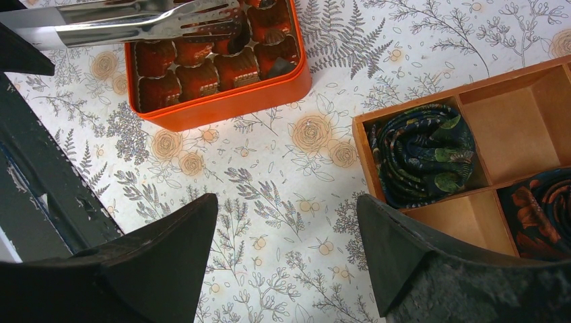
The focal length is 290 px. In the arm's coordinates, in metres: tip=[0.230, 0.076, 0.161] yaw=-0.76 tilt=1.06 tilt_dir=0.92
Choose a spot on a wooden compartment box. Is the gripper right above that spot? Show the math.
Wooden compartment box: at (512, 105)
Going straight down, the gripper lands at: (315, 208)
Gap right in the picture ~ 0.193 m
Gap up in the picture ~ 0.097 m
Picture right, in the arm's axes = (cos(yaw), sin(yaw)) = (cos(-0.76), sin(-0.76)) = (0.725, -0.689)
Picture up, in the arm's axes = (-sin(yaw), cos(yaw)) = (0.689, 0.725)
Move = gap right * picture right + gap up * picture up = 0.193 * (0.725, -0.689) + 0.097 * (0.689, 0.725) = (0.207, -0.063) m
Goal = tip + move = (0.230, 0.076) + (0.207, -0.063) = (0.437, 0.013) m
Length of the move = sqrt(0.207**2 + (-0.063)**2) = 0.216 m
Lined up (within 0.02 m)? 0.216 >= 0.02, so no
